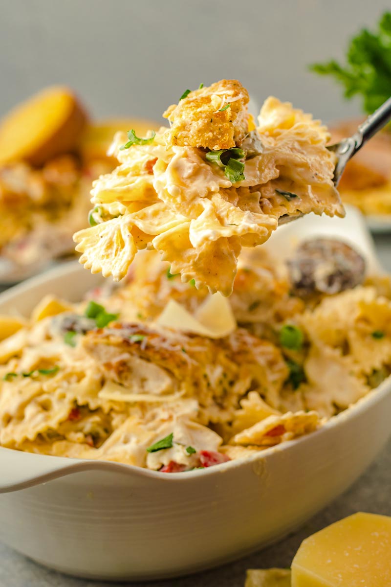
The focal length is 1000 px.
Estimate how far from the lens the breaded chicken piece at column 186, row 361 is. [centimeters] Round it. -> 39
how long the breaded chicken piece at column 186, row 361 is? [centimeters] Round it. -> 8
